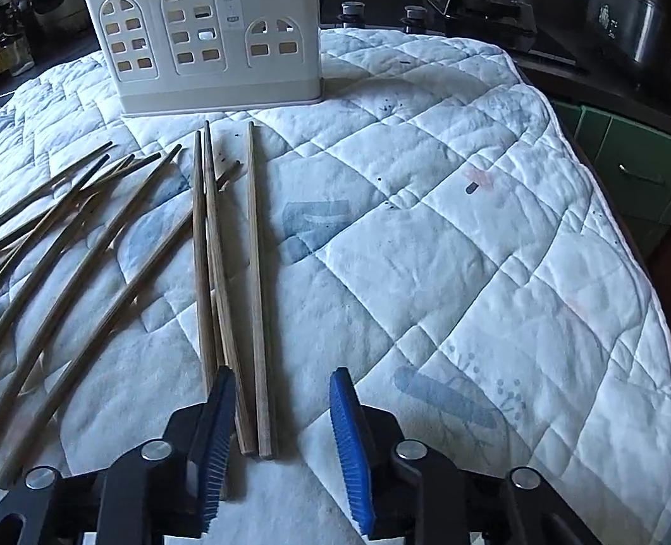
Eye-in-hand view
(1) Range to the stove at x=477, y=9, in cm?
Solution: 59.9 cm.
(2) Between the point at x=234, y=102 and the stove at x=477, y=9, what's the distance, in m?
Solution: 0.604 m.
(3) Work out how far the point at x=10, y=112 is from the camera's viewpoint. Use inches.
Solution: 14.4 in.
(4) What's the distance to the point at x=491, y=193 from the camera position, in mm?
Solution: 235 mm.
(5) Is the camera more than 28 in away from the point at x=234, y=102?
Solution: No.
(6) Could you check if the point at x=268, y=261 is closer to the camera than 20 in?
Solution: Yes.
